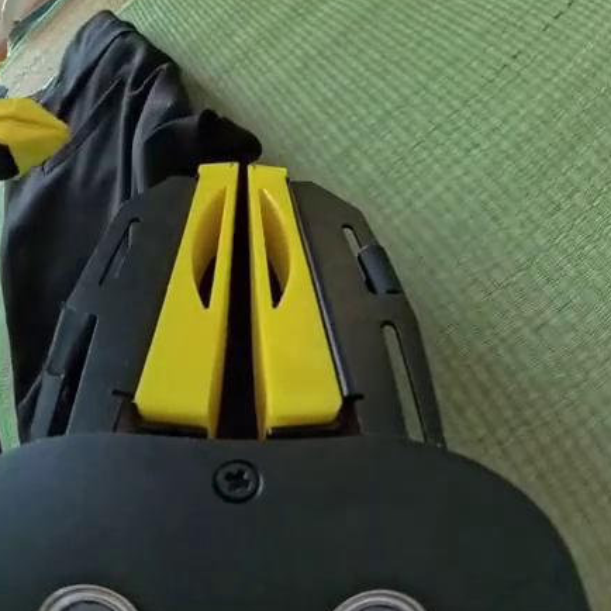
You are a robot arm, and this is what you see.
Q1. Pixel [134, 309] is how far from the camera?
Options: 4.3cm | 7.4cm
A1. 7.4cm

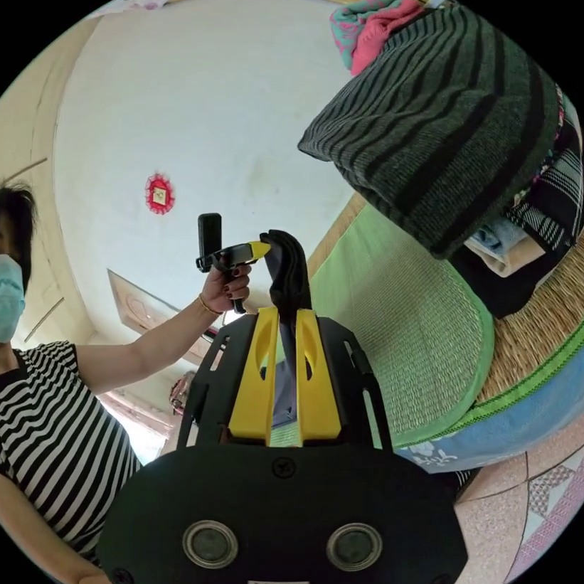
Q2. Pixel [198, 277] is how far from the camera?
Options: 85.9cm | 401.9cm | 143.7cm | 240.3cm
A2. 143.7cm

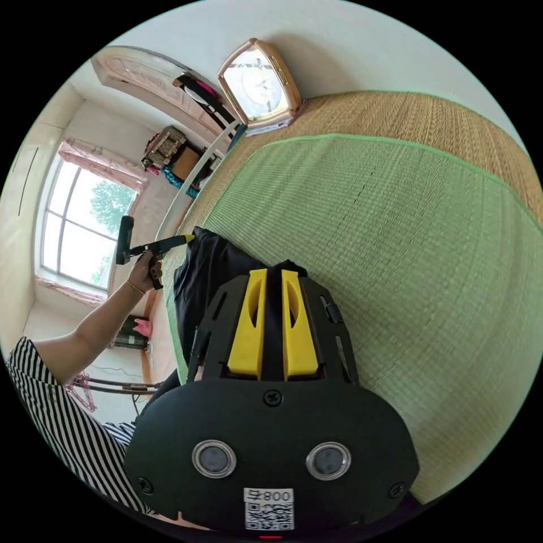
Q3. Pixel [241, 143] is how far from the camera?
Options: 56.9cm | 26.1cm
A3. 56.9cm

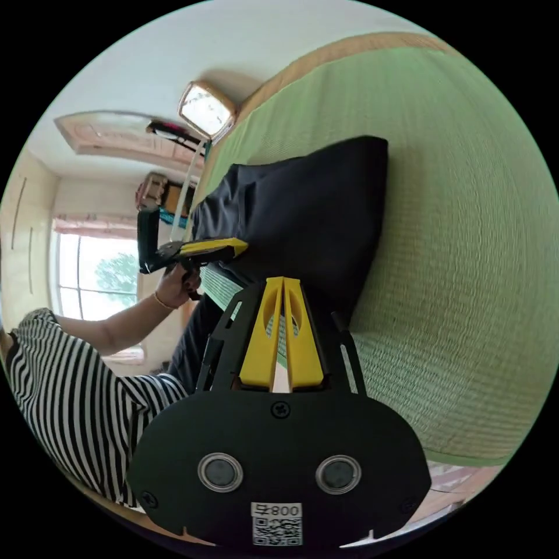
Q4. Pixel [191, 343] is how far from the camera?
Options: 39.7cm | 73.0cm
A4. 39.7cm

